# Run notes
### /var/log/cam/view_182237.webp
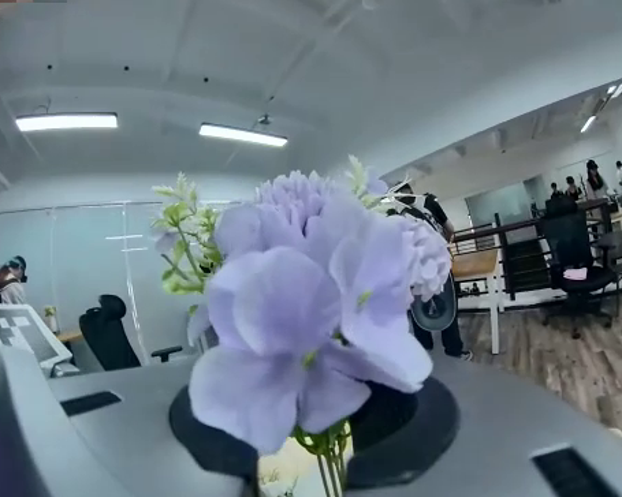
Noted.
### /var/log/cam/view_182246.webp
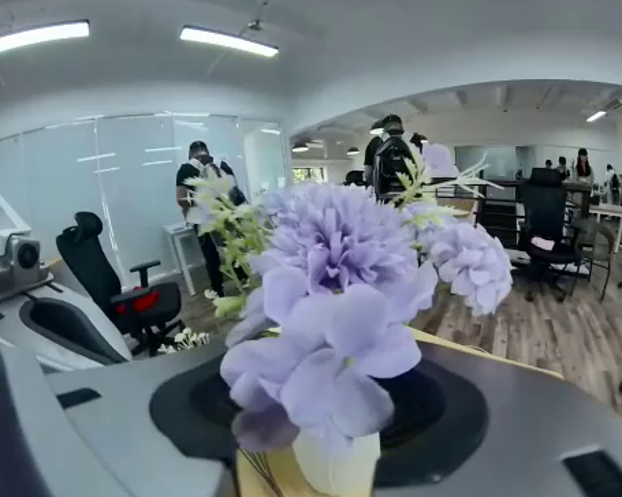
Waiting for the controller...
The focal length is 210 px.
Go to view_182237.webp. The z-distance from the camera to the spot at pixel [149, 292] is 8.8 ft.
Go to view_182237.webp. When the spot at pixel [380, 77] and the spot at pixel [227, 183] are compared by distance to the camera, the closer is the spot at pixel [380, 77].
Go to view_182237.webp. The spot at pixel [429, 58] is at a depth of 7.1 ft.
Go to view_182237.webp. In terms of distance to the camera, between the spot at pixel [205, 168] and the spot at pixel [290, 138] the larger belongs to the spot at pixel [290, 138].
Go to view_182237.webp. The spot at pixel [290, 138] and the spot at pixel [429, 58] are 9.7 ft apart.
